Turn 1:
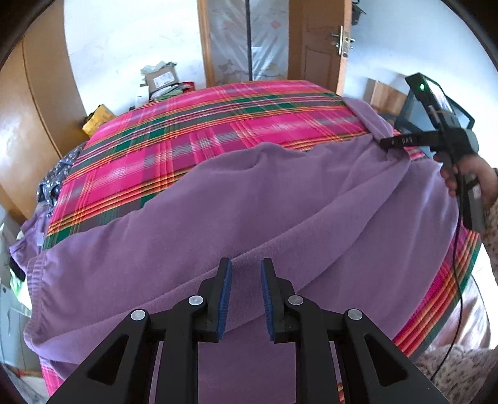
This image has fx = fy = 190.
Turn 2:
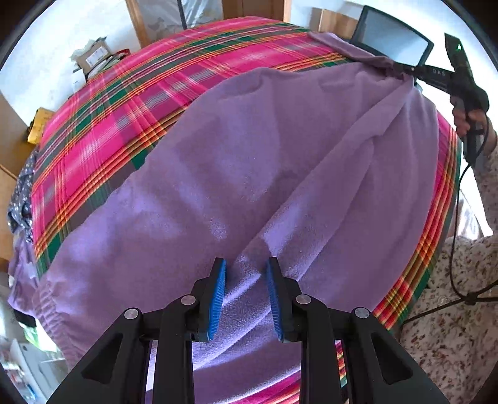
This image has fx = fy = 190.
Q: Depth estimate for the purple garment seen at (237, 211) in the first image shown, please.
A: 0.162m
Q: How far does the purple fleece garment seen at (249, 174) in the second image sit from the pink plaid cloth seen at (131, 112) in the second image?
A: 0.215m
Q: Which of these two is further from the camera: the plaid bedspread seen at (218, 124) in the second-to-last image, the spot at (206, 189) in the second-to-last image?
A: The plaid bedspread seen at (218, 124) in the second-to-last image
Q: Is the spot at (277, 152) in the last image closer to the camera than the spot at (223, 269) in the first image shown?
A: Nope
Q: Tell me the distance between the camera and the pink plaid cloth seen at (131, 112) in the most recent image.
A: 0.211m
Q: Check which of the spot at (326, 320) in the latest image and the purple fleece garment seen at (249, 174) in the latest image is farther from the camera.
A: The purple fleece garment seen at (249, 174) in the latest image
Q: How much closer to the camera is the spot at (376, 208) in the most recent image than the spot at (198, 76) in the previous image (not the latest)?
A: 0.958m
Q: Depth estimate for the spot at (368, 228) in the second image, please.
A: 0.137m
